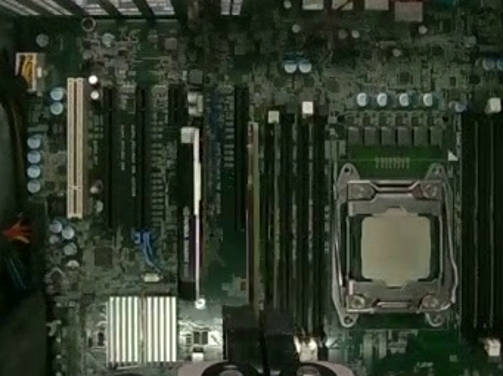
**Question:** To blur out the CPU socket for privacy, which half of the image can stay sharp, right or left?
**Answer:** Left

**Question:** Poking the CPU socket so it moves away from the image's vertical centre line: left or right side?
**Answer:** Left

